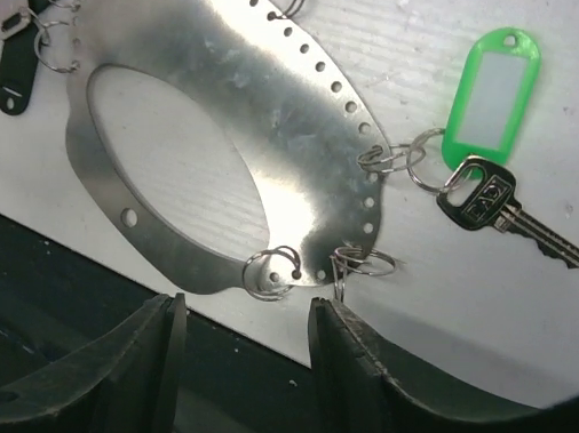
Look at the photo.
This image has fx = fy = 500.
[request] If the green tag is the reference, is the silver key near column 10, row 8 closer to the camera or farther away?
[reply] farther
[request] Going by the photo, to move the green tag to where the silver key near column 10, row 8 is, would you go right or left?
[reply] left
[request] As the frame is displayed, does the tiny metal key near column 489, row 208 sit down or up from the green tag?
[reply] down
[request] Can you confirm whether the green tag is narrower than 4.4 cm? Return a boolean.
[reply] true
[request] Which way in the image, up or down, should the robot move the silver key near column 10, row 8 to put it at the tiny metal key near column 489, row 208?
[reply] down
[request] To get to the silver key near column 10, row 8, must the tiny metal key near column 489, row 208 move right or left in the picture?
[reply] left
